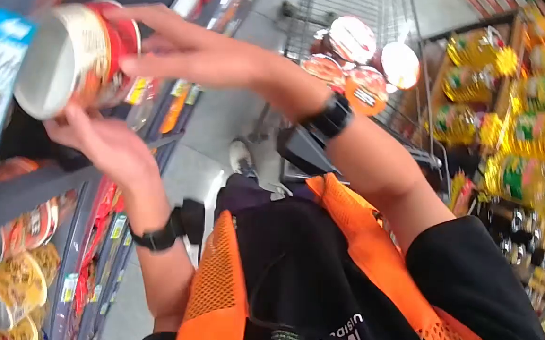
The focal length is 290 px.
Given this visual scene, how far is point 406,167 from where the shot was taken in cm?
33.2

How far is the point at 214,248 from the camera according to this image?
0.455m

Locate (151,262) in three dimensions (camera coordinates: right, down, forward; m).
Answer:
(-0.160, 0.123, 0.348)

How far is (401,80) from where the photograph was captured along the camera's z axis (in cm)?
80.7

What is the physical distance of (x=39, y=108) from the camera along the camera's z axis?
0.233 m

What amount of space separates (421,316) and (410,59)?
32.69 inches

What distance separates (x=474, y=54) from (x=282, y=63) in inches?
46.09

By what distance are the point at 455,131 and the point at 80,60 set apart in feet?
4.179

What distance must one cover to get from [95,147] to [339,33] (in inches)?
28.56

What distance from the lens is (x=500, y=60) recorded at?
0.816 m

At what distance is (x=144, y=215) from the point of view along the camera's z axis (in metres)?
0.317

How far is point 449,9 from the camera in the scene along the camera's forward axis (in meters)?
1.395

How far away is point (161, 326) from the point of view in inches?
14.91

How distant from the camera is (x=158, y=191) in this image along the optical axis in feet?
1.084

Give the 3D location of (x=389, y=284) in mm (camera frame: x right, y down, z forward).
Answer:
(114, 109, 248)

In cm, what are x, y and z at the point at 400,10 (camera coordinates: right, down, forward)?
(47.6, -58.3, 87.2)

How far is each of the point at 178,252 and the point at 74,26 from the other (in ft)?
1.011
